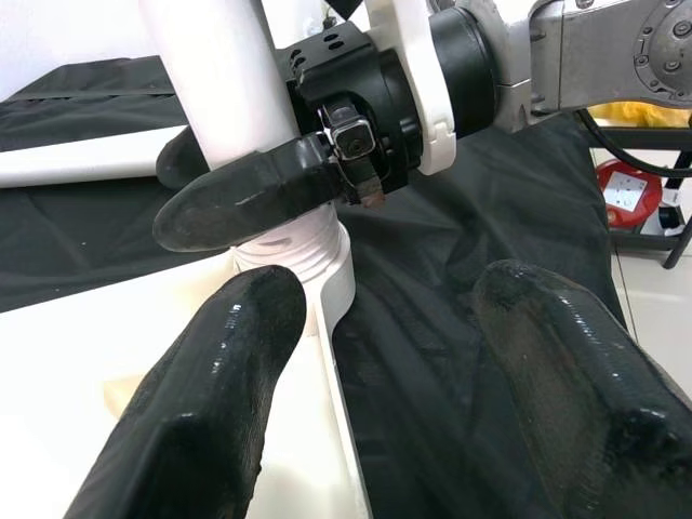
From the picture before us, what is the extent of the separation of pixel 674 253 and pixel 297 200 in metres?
1.097

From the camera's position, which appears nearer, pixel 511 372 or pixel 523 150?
pixel 511 372

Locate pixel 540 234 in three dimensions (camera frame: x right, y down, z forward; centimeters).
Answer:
(10.2, -1.2, 23.4)

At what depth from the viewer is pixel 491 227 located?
24.1cm

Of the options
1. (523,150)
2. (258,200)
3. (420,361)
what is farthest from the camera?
(523,150)

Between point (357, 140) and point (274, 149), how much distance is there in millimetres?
28

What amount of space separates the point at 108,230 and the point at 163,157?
10.0cm

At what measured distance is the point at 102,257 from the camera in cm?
26.0

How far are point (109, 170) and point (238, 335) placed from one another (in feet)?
0.933

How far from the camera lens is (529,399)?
0.252 ft

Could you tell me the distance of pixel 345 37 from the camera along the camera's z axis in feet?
0.484

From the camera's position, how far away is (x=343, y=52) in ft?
0.470

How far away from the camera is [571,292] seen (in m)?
0.074

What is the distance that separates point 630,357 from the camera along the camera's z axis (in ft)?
0.201

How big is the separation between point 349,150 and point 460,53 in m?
0.053

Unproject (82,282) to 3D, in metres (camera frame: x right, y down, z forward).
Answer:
(-0.150, 0.015, 0.247)

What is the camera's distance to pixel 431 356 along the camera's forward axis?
19.1cm

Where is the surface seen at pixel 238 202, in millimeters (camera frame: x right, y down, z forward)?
(-35, -17, 142)

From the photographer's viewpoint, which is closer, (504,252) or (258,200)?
(258,200)

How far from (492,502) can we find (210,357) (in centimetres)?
12.9

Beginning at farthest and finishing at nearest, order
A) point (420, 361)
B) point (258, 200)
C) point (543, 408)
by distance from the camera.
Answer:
point (420, 361), point (258, 200), point (543, 408)

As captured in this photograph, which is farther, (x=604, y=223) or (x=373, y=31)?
(x=604, y=223)

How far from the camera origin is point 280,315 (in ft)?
0.290
